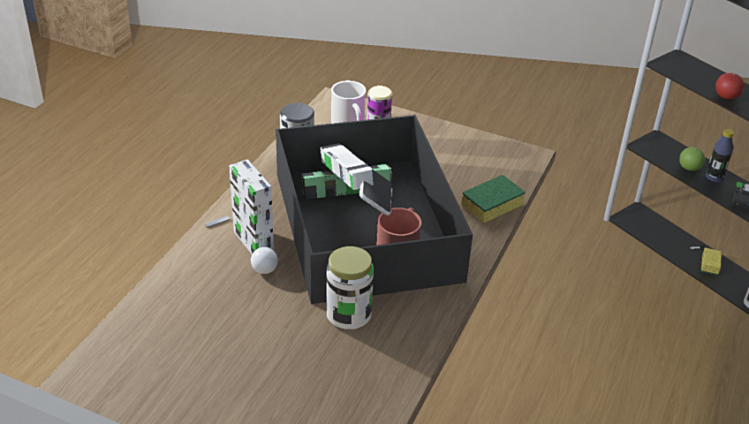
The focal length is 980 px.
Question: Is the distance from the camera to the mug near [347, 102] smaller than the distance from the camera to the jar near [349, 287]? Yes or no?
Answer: no

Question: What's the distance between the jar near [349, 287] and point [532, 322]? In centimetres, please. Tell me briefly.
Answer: Roughly 151 cm.

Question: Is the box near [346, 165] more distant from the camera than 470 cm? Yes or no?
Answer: no

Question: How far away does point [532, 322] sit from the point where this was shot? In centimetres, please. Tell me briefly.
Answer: 308 cm or so.

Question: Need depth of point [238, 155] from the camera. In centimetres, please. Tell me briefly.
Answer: 371 cm from the camera.

